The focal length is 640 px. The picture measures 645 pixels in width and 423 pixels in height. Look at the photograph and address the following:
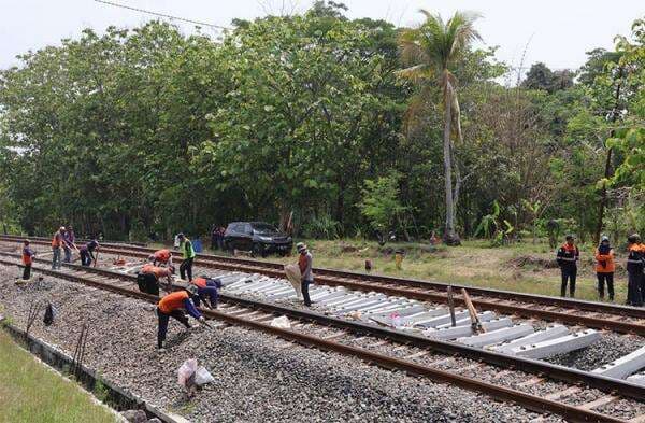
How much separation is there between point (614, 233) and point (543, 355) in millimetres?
13982

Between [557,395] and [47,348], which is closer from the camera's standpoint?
[557,395]

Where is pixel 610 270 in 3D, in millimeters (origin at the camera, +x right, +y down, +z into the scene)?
(6691, 1376, 14930)

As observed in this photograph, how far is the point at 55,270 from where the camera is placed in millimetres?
22938

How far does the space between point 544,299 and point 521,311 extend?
1541 millimetres

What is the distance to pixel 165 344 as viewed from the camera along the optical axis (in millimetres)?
12125

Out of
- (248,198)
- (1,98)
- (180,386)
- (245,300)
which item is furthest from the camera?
(1,98)

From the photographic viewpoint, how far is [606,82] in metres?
17.2

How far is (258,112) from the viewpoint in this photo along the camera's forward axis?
3120 cm

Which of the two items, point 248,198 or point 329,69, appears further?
point 248,198

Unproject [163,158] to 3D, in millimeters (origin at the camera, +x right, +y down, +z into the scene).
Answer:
(-9460, -3143, 38281)

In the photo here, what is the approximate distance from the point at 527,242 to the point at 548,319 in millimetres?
14735

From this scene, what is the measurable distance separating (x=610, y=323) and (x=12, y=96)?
5125 cm

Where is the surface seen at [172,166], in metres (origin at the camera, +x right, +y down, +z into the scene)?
(-8.76, -2.64, 37.50)

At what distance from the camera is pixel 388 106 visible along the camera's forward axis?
30672 mm

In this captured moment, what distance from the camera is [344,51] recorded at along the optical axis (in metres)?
31.9

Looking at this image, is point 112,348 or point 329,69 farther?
point 329,69

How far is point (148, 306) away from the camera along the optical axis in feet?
50.2

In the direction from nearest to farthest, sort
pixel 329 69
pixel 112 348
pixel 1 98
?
pixel 112 348
pixel 329 69
pixel 1 98

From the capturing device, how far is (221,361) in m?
10.7

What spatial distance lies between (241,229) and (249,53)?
30.4 ft

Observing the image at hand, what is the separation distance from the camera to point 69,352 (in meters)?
12.7

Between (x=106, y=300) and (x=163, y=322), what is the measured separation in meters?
5.38
